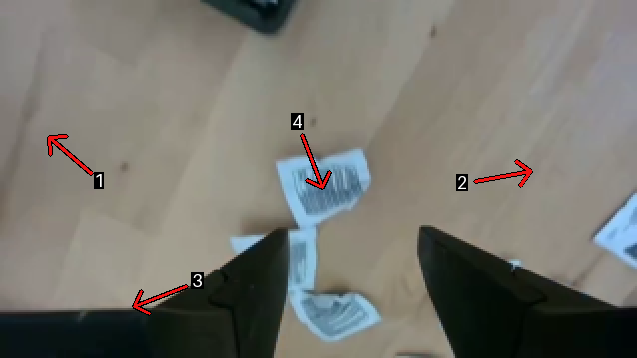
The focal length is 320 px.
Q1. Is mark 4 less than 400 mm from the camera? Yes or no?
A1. Yes

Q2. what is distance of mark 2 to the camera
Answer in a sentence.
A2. From the lens, mark 2 is about 205 mm away.

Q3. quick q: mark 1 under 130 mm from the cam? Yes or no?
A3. No

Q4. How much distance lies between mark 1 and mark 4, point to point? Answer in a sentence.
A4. The distance from mark 1 to mark 4 is 163 mm.

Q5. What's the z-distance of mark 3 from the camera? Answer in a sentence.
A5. Along the camera's viewing axis, mark 3 is 230 mm out.

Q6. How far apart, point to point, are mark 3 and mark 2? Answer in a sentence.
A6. Taking depth into account, mark 3 and mark 2 are 287 mm apart.

